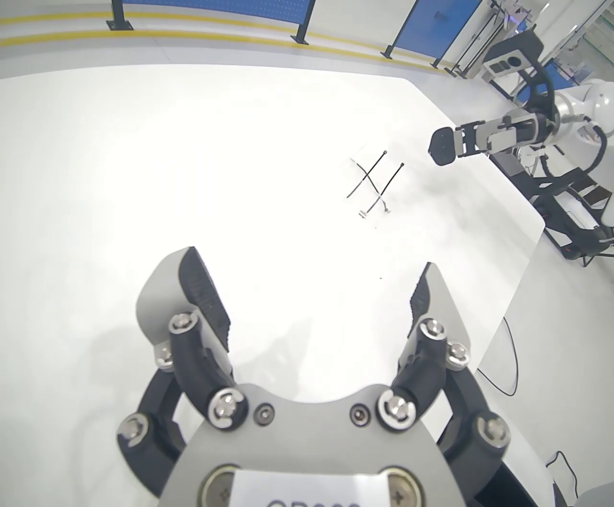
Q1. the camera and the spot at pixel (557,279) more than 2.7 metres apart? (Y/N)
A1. N

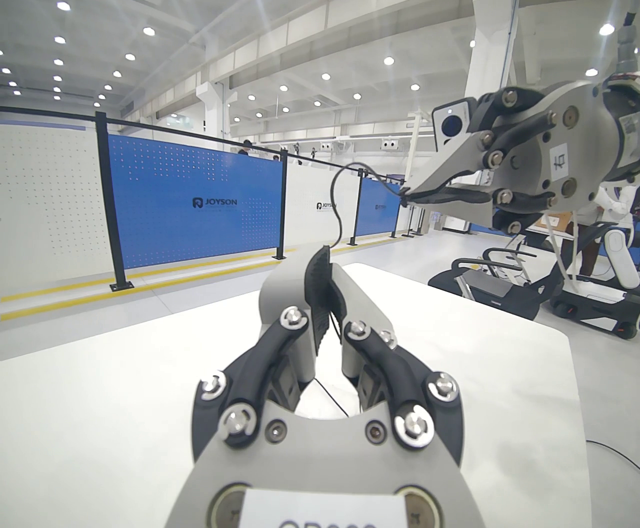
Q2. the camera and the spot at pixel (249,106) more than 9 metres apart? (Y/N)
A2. N

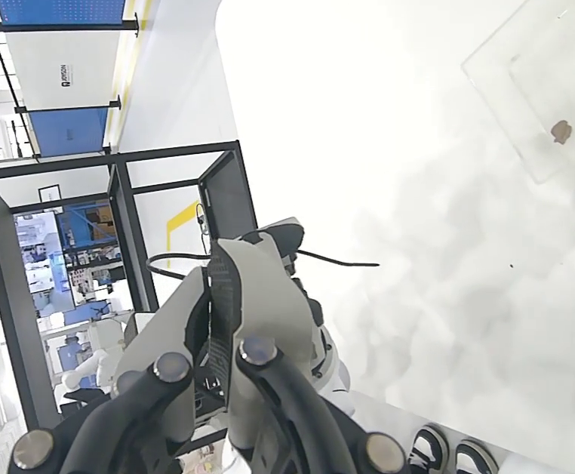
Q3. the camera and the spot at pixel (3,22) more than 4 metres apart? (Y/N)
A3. N

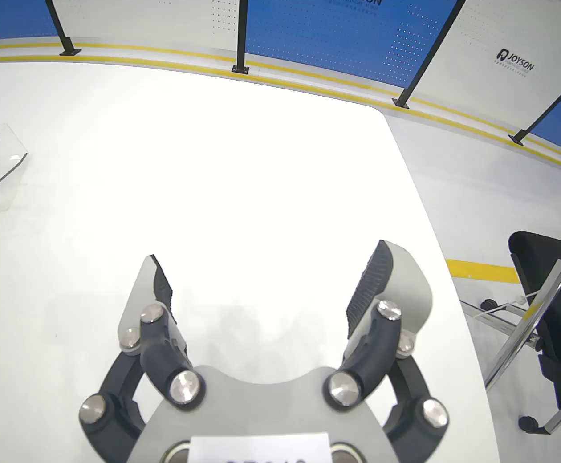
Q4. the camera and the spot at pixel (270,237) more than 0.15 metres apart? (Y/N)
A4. Y

